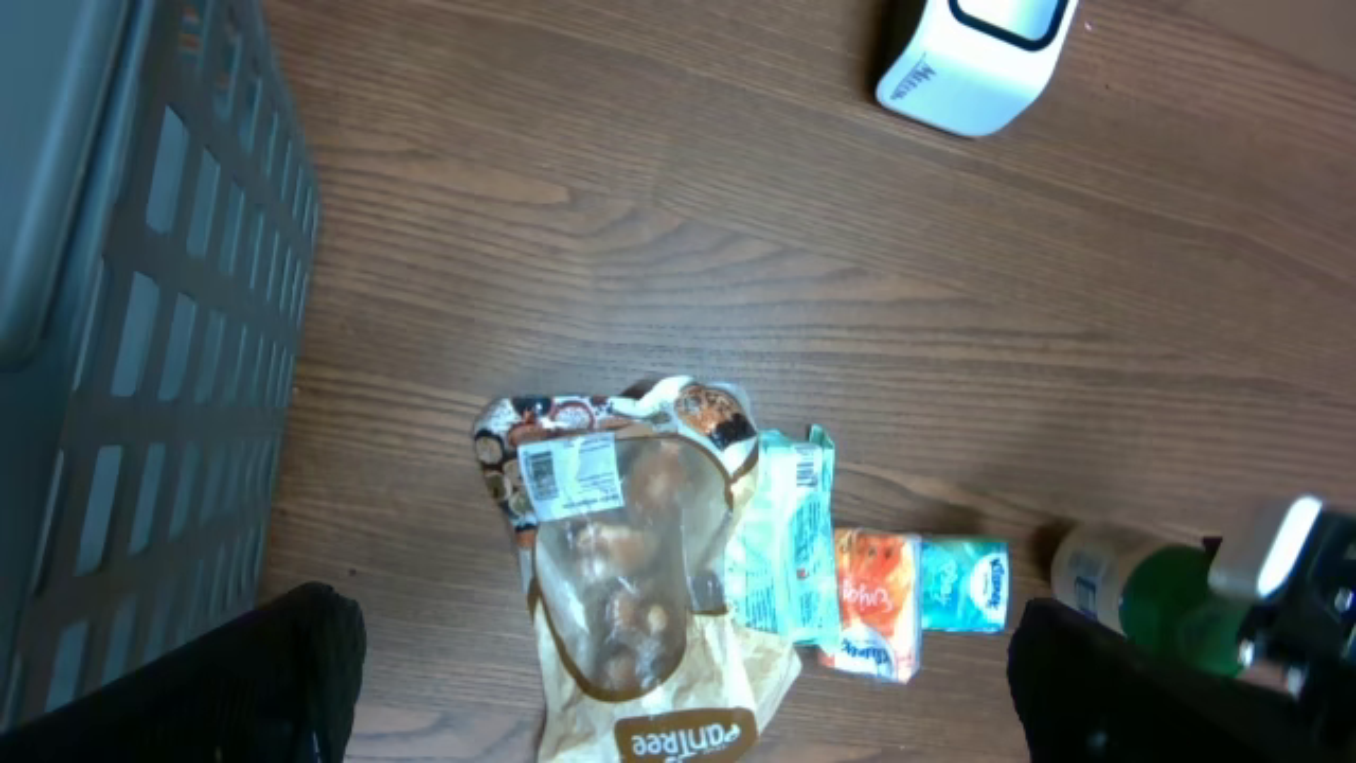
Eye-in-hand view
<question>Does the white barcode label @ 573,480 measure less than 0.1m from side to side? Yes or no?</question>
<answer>yes</answer>
